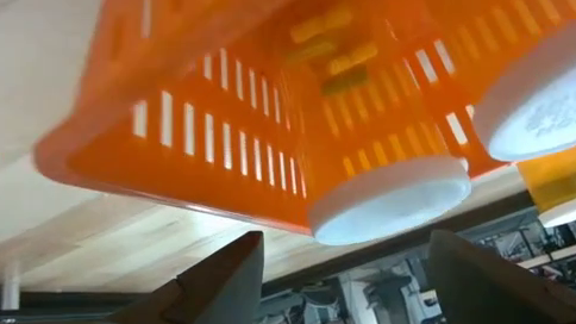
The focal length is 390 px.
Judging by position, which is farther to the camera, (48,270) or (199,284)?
(48,270)

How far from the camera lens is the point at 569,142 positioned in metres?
0.08

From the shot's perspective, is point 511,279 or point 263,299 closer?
point 511,279

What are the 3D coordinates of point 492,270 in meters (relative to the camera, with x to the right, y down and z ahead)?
(0.041, 0.022, 0.075)

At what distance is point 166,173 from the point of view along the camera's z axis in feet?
0.29

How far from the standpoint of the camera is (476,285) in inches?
3.03

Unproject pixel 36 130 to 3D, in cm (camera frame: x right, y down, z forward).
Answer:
(-9.1, -1.1, 14.5)

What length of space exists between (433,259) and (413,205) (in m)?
0.02

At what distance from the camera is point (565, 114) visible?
6.6 centimetres

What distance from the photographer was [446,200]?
0.324 ft

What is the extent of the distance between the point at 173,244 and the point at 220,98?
0.21 meters

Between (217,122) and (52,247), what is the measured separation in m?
0.20

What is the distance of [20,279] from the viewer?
28.4cm

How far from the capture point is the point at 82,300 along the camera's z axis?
1.173ft

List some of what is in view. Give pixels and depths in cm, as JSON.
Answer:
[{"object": "basket", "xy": [192, 141], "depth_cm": 9.7}]

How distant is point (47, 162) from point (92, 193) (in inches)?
5.71

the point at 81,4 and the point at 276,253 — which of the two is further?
the point at 276,253

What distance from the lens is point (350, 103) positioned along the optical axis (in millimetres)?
133
